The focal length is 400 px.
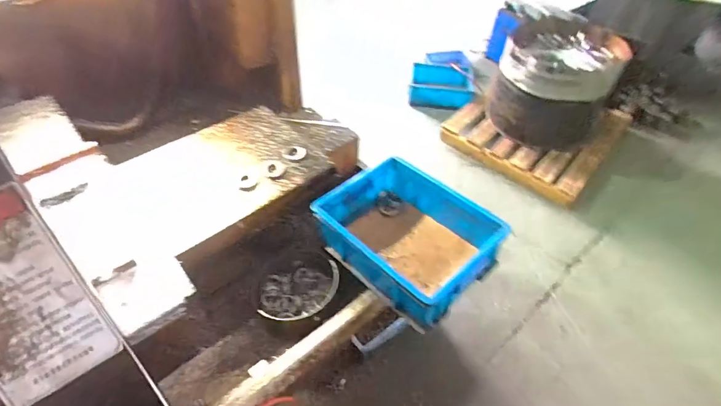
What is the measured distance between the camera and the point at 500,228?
0.816m

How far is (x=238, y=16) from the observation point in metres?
1.051

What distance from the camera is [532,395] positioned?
1431 mm

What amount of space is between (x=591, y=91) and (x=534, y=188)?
2.065 ft

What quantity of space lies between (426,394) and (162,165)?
4.399ft

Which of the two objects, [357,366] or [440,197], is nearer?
[440,197]

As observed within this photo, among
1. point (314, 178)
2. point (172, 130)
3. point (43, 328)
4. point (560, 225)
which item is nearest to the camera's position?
point (43, 328)

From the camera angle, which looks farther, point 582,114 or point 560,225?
point 582,114

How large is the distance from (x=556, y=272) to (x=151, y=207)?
5.680ft

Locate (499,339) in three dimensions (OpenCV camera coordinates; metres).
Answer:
(0.542, 0.530, 1.573)

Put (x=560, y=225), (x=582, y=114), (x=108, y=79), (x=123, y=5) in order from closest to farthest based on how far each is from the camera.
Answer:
(x=123, y=5)
(x=108, y=79)
(x=560, y=225)
(x=582, y=114)

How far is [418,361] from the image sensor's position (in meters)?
1.652

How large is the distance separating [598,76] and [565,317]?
1.198m

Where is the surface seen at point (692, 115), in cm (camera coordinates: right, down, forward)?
(184.4, -48.7, 224.8)

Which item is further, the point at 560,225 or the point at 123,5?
the point at 560,225

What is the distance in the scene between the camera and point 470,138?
218.1 cm

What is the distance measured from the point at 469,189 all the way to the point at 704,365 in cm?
123.5

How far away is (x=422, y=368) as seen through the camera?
165.0cm

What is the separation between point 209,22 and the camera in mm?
1192

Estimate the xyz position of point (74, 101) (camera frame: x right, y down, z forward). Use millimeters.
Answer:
(-811, -288, 1145)

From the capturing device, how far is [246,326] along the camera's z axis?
93.0cm

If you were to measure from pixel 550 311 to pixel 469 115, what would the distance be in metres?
1.115

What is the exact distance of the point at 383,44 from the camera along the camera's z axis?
108.63 inches
